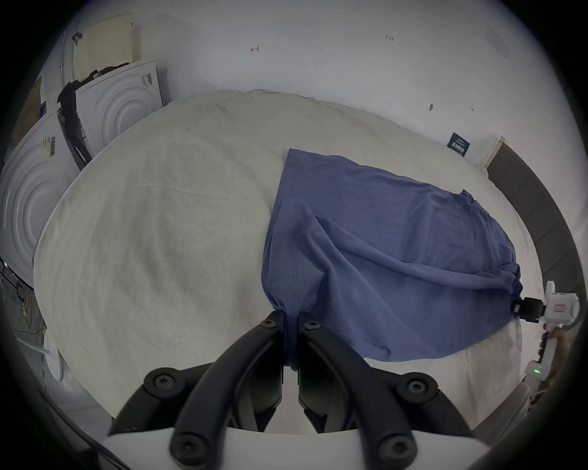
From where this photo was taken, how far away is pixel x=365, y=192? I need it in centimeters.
25.9 centimeters.
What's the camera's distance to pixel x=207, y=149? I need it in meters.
0.286 meters.
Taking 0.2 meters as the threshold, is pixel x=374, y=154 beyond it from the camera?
Yes.
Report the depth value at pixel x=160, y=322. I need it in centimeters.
12.8 centimeters.
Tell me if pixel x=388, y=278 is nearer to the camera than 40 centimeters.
Yes.
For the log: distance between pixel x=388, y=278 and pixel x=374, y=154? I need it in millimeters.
305 millimeters.
